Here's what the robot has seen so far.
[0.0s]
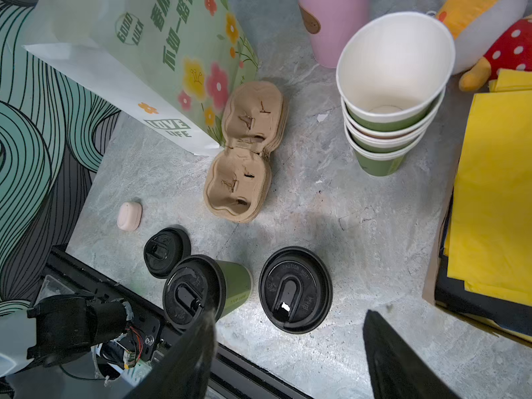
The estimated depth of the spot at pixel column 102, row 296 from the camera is 50 cm.
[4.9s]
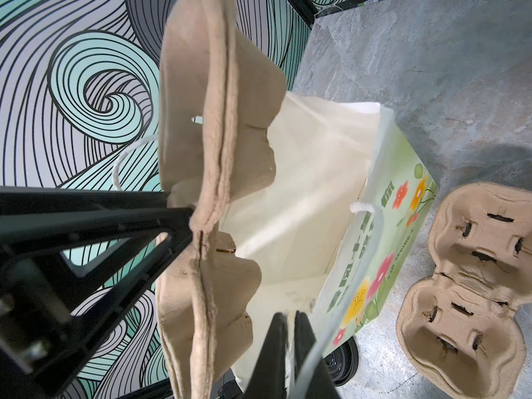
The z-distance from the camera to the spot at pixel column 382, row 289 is 28 cm.
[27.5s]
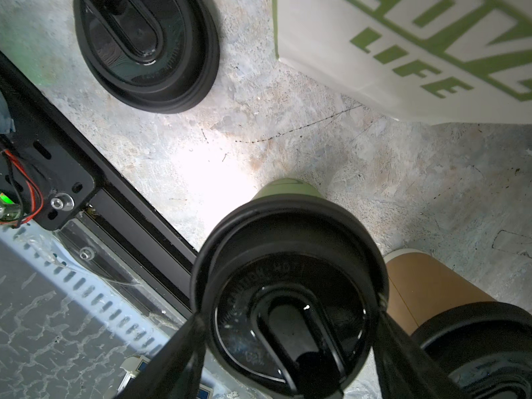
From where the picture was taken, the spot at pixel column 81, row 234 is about 22 cm away.
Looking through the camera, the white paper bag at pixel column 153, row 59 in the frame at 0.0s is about 27 cm away.
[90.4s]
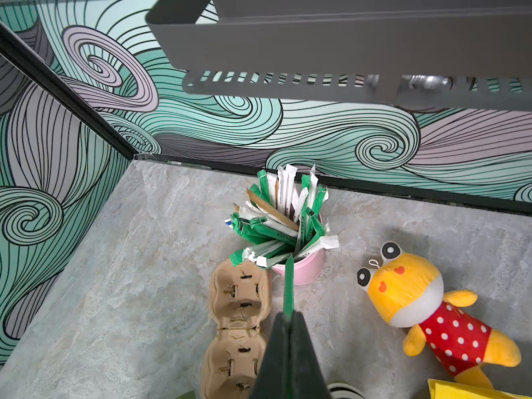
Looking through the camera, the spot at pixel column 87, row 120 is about 63 cm away.
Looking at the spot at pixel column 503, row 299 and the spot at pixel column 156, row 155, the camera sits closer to the spot at pixel column 503, row 299.
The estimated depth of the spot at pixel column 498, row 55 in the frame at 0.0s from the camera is 25 cm.
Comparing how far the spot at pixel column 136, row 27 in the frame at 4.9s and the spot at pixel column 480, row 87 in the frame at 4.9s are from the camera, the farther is the spot at pixel column 136, row 27 in the frame at 4.9s.
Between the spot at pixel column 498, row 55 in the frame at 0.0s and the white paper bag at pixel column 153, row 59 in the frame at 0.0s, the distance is 42 cm.
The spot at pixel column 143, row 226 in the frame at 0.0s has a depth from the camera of 51 cm.
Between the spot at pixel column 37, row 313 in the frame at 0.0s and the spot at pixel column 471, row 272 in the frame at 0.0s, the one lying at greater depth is the spot at pixel column 37, row 313 in the frame at 0.0s.
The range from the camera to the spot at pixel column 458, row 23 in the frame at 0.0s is 26 cm.
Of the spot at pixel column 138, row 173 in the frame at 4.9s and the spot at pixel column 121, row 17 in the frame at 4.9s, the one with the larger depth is the spot at pixel column 138, row 173 in the frame at 4.9s.
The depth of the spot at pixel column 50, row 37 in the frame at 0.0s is 24 cm.
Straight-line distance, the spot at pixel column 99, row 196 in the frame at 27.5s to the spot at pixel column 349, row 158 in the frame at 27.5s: 22 cm.
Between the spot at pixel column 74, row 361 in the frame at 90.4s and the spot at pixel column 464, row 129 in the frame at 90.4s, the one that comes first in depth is the spot at pixel column 464, row 129 in the frame at 90.4s.
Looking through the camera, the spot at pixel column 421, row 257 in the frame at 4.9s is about 31 cm away.
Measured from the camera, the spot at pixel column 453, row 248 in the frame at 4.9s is 25 cm away.
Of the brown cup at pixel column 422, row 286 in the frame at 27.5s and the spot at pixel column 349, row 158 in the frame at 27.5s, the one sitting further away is the spot at pixel column 349, row 158 in the frame at 27.5s.
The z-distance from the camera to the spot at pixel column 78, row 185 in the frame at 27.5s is 21 cm.
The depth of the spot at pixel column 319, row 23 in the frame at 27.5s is 8 cm.
